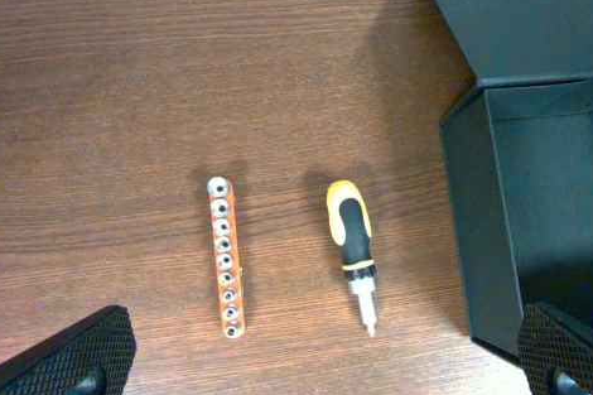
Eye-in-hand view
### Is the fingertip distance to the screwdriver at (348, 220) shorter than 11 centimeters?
no

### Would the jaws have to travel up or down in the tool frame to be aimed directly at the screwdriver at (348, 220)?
down

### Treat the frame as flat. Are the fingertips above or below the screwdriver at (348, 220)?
below

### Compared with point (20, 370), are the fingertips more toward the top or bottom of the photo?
top

